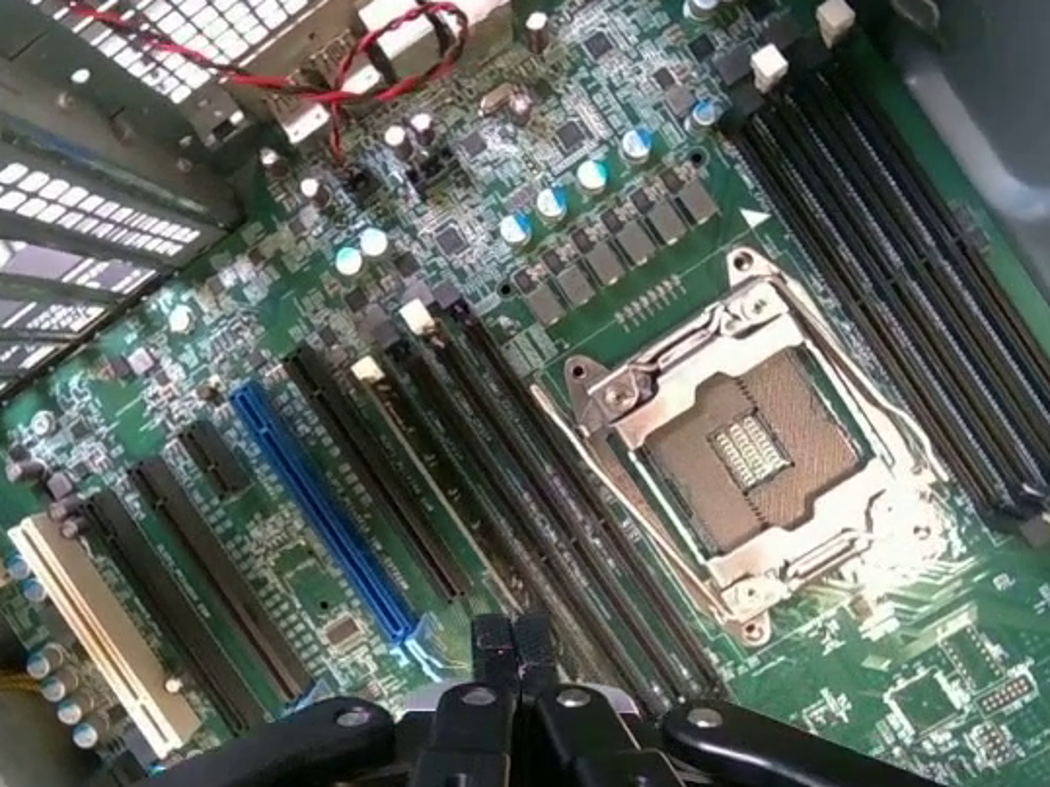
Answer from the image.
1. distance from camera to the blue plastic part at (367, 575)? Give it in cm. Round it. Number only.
23
